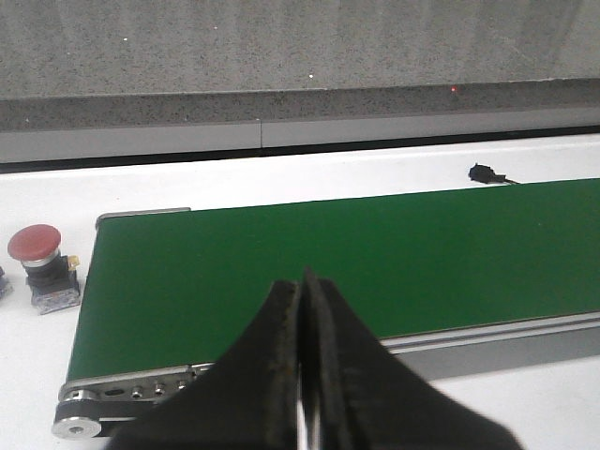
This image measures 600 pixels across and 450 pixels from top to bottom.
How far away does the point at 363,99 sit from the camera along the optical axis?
566mm

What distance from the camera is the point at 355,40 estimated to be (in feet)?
2.14

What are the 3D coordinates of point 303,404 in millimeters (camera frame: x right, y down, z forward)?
(1, 47, 109)

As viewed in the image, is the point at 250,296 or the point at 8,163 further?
the point at 8,163

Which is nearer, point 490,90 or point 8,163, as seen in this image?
point 8,163

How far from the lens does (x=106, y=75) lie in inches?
21.22

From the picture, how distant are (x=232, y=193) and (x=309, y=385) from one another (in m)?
0.45

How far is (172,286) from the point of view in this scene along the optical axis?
1.152 feet

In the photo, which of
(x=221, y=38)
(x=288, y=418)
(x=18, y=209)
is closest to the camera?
(x=288, y=418)

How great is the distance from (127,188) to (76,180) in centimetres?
6.3

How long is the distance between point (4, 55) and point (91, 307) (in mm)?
401

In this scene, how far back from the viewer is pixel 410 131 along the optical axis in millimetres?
622

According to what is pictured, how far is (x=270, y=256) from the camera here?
37.7 centimetres

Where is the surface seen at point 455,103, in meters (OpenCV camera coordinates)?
(0.200, -0.130, 0.597)

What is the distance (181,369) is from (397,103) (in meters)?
0.42

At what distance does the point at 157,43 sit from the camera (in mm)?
614

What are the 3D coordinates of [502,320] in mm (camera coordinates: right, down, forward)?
(148, 85, 340)

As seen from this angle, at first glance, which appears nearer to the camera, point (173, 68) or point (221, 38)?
point (173, 68)

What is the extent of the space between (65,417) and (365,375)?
267mm

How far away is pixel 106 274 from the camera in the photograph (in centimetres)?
35.6

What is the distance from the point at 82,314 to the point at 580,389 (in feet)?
1.29

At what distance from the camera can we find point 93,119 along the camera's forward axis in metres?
0.52

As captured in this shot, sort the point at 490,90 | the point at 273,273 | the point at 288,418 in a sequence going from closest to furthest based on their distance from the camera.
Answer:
the point at 288,418 → the point at 273,273 → the point at 490,90
